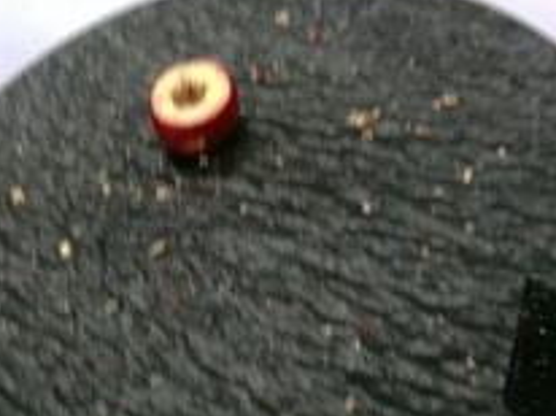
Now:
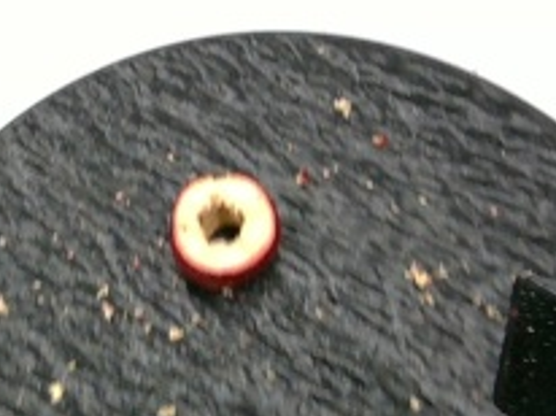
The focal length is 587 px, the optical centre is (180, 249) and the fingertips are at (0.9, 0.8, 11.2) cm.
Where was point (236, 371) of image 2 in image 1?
[213, 215]
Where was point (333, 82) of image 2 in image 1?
[273, 4]
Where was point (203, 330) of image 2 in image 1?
[184, 191]
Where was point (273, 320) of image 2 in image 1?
[242, 174]
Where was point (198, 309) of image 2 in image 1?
[179, 174]
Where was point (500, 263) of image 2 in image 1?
[422, 98]
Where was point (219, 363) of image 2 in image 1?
[199, 210]
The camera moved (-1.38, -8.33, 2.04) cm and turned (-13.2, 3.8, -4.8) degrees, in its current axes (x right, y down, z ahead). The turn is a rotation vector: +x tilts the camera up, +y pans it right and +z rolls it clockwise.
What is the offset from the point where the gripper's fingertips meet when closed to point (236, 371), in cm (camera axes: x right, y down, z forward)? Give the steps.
Match in image 1: (213, 215)
Lens distortion: small
Without the rotation = (213, 215) rotated by (13.2, -3.8, 4.8) degrees = (183, 77)
Parallax in y = 77 - 371 = -294 px
Pixels from centre = 77 - 249 = -172 px
Depth = (focal length · move down - pixels from centre · move ahead) / parallax = (587 · (-8.33) - (-172) · 2.04) / (-294) = (-4889.71 - (-350.88)) / (-294) = -4538.83 / (-294) = 15.4 cm
Right of the camera = (x - centre x) · depth / focal length = (236 - 180) · 15.4 / 587 = 1.5 cm
Down from the camera = (y - centre y) · depth / focal length = (371 - 249) · 15.4 / 587 = 3.2 cm
Offset = (right, down, depth) - fingertips = (1.5, 3.2, 15.4) - (0.9, 0.8, 11.2) = (0.6, 2.4, 4.2) cm
If I closed now, would that point be between the fingertips? no
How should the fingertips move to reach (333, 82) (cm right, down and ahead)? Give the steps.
Match in image 1: (273, 4)
Lens distortion: small
Without the rotation = (273, 4) rotated by (13.2, -3.8, 4.8) degrees = (272, -163)
Parallax in y = -163 - 82 = -245 px
Pixels from centre = -163 - 249 = -412 px
Depth = (focal length · move down - pixels from centre · move ahead) / parallax = (587 · (-8.33) - (-412) · 2.04) / (-245) = (-4889.71 - (-840.48)) / (-245) = -4049.23 / (-245) = 16.5 cm
Right of the camera = (x - centre x) · depth / focal length = (333 - 180) · 16.5 / 587 = 4.3 cm
Down from the camera = (y - centre y) · depth / focal length = (82 - 249) · 16.5 / 587 = -4.7 cm
Offset = (right, down, depth) - fingertips = (4.3, -4.7, 16.5) - (0.9, 0.8, 11.2) = (3.4, -5.5, 5.3) cm
If I closed now, would that point be between the fingertips? no
